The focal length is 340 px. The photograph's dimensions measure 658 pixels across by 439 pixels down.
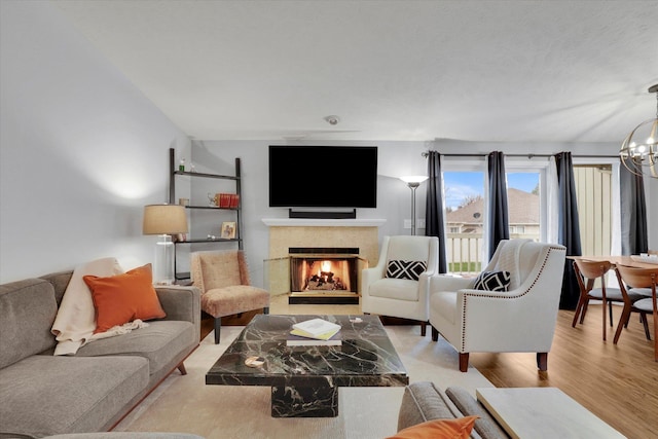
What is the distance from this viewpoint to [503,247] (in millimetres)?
3148

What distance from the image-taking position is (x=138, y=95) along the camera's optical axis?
3.13 meters

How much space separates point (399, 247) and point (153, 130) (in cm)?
301

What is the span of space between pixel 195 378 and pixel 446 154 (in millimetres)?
3904

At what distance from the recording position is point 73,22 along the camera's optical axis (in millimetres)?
2219

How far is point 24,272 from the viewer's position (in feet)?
6.34

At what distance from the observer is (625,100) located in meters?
3.31

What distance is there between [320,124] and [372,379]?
311 cm

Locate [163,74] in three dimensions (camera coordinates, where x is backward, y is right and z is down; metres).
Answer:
(-2.84, -1.40, -1.23)

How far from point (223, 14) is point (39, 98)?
48.1 inches

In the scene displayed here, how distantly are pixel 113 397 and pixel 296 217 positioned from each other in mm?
3229

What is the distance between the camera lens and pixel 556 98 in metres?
3.26

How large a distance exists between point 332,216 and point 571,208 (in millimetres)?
3151

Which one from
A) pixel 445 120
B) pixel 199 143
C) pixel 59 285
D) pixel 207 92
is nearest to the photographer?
pixel 59 285

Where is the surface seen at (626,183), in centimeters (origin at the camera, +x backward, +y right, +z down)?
(-461, 408, -49)

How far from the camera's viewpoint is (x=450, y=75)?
9.35ft

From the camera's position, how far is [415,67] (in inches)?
107

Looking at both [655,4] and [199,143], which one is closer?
[655,4]

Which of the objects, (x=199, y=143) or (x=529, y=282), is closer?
(x=529, y=282)

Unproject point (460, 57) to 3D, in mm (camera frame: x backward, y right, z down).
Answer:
(-2570, 1003, -1243)

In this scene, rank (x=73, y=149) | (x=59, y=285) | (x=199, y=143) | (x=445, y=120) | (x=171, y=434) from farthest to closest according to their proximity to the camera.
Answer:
(x=199, y=143) > (x=445, y=120) > (x=73, y=149) > (x=59, y=285) > (x=171, y=434)

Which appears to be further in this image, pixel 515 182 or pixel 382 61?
pixel 515 182

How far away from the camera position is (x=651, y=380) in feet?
7.80
